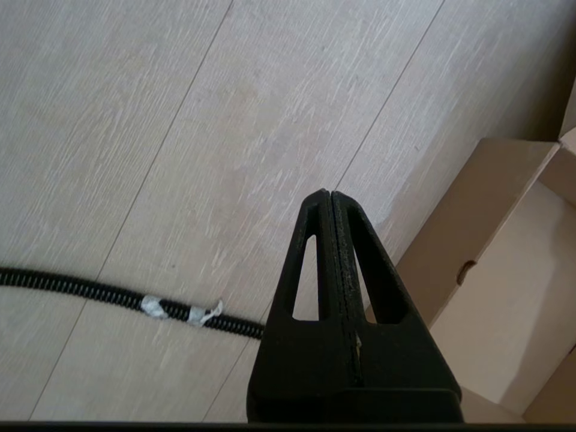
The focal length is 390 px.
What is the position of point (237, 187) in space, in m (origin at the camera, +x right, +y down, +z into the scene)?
(-0.062, -0.035, 0.474)

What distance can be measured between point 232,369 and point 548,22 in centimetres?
59.2

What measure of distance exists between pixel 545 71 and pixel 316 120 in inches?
11.37

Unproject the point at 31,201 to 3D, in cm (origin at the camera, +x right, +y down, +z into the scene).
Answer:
(-30.4, -1.7, 45.9)

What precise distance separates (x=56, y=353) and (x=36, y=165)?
0.811ft

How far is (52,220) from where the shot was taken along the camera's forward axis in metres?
0.466

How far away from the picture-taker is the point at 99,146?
1.475ft

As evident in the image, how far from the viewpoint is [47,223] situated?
46.7 cm

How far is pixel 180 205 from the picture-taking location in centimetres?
47.4

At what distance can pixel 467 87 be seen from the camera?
46.2 cm

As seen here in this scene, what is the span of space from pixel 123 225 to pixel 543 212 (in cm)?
54.8

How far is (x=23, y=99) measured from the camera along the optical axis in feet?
1.413

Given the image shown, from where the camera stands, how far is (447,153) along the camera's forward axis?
48.1 centimetres

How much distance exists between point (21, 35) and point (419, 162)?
471 millimetres

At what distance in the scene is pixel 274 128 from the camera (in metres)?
0.459

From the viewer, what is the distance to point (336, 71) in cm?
44.7

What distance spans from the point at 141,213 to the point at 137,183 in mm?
37

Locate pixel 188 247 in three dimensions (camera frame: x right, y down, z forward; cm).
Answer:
(-12.5, 3.9, 48.8)
